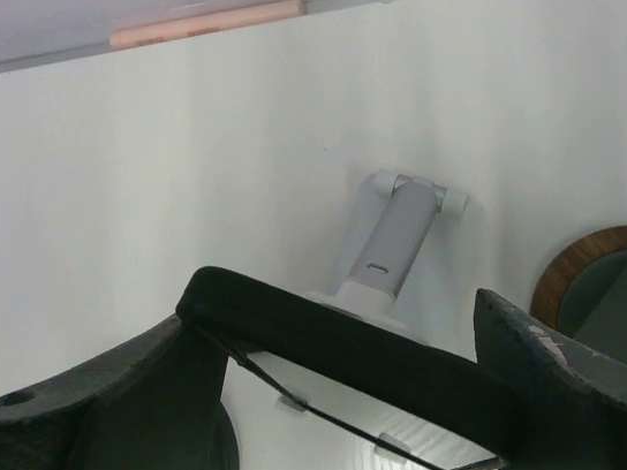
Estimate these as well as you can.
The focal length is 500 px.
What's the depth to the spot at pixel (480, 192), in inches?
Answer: Roughly 9.6 in.
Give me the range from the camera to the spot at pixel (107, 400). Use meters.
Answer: 0.078 m or so.
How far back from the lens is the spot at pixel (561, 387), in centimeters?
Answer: Roughly 8.3 cm from the viewpoint.
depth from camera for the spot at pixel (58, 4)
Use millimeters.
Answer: Somewhere near 305 mm.
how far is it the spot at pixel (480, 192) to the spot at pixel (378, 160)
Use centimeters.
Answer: It comes to 5.6 cm.
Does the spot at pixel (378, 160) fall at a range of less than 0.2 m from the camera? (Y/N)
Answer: N
